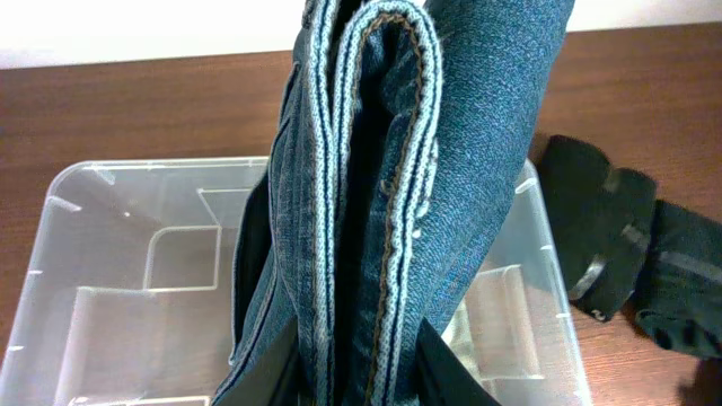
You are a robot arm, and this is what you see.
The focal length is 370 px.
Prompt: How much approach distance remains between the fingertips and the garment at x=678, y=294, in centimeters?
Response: Roughly 21.9 cm.

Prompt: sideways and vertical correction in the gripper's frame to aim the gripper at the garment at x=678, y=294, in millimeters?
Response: You'd move 321 mm right and 172 mm down.

